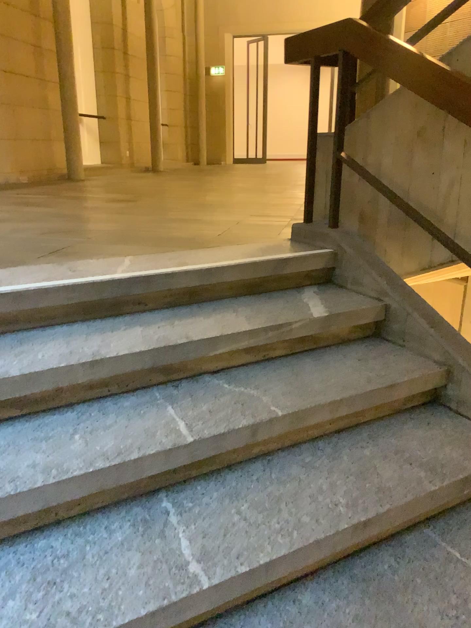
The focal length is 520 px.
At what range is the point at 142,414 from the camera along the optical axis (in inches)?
60.2

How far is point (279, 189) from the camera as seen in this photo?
436 cm

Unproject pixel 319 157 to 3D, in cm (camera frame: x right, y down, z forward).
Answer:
(43, -76, 264)

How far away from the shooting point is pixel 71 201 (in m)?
3.91

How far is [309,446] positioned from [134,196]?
9.90 feet

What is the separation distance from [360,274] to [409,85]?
2.43 ft

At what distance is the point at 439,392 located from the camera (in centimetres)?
192

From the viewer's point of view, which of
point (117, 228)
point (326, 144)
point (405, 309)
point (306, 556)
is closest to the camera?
point (306, 556)

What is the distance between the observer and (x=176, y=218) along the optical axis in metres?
3.20

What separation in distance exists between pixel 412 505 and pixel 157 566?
2.38ft

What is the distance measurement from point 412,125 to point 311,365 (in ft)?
3.48

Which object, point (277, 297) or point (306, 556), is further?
point (277, 297)

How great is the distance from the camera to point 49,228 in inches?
112

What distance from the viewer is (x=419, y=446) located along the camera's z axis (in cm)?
164

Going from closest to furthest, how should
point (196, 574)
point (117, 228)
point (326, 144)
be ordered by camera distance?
point (196, 574), point (326, 144), point (117, 228)

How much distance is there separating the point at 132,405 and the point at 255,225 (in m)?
1.63

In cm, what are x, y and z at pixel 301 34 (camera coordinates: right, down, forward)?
(29, -119, 227)

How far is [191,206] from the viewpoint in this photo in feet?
12.1

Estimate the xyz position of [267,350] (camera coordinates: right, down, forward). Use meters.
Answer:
(0.12, 0.16, 1.89)

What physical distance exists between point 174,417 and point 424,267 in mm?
1254

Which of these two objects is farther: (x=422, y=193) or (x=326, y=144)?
(x=326, y=144)

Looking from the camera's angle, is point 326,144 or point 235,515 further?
point 326,144

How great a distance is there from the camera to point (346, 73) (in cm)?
230
